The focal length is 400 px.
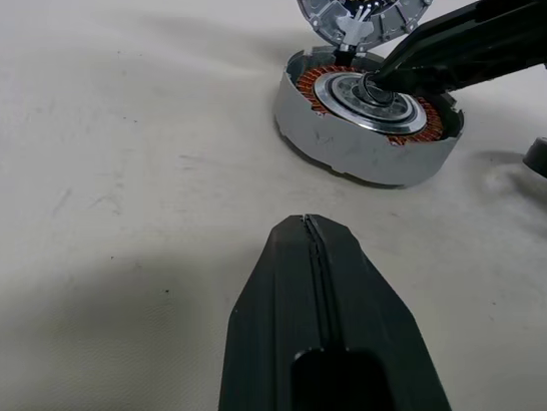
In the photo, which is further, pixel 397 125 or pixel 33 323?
pixel 397 125

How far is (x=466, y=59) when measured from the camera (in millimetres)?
161

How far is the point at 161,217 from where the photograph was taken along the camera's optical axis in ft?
0.47

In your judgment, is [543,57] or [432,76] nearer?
[543,57]

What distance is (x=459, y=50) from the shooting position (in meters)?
0.16

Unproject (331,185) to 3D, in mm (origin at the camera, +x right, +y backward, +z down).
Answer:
(26, -179, -9)

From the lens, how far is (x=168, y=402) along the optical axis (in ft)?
0.33

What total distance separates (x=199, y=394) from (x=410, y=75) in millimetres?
155

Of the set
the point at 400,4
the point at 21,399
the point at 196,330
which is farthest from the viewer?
the point at 400,4

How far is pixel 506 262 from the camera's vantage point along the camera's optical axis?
16.5 centimetres

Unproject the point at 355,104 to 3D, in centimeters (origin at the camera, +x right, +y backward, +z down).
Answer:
(4.0, -18.9, -4.9)

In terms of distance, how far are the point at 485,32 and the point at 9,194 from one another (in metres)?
0.19

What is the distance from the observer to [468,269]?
0.516ft

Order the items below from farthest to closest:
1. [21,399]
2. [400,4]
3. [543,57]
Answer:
[400,4]
[543,57]
[21,399]

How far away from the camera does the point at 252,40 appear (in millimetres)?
275

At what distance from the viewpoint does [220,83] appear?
224 mm

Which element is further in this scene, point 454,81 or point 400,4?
point 400,4

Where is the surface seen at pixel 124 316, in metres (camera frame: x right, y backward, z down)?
(-0.043, -0.115, 0.032)

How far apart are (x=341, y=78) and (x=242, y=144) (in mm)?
67

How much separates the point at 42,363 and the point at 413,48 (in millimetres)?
180

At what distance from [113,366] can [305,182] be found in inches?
4.16

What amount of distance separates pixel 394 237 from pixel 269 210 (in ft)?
0.17

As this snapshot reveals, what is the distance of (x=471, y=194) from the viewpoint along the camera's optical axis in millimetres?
196
